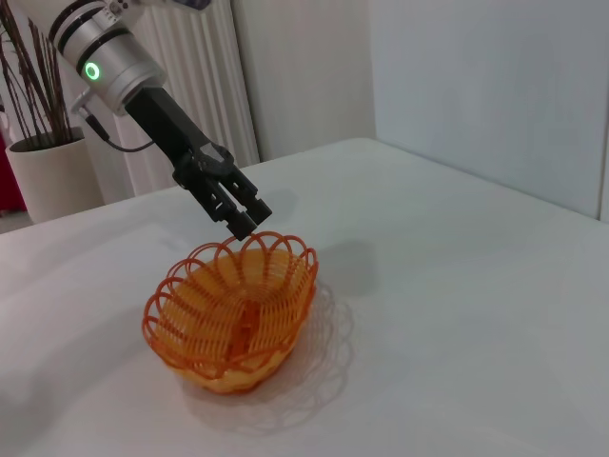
Compared with the white radiator at column 206, row 76, is the spot at pixel column 509, row 268 closer to the camera? Answer: yes
Along the viewing direction, how far away is the spot at pixel column 593, row 277? Answer: 0.463 m
Now determine: the spot at pixel column 89, row 168 or the spot at pixel column 326, row 441, which is farther from the camera? Answer: the spot at pixel column 89, row 168
Need depth of the spot at pixel column 430, row 113 from the camera. Answer: 0.743 m
Can you tell how far the spot at pixel column 261, row 421 is from the camera? Answer: 0.367 m
Work out how far the spot at pixel column 589, row 164 is from the camera's viewpoint. Answer: 0.546 m
Find the real distance, not the image one, between the spot at pixel column 589, row 164 and the white radiator at column 206, row 76. Answer: 1.589 m
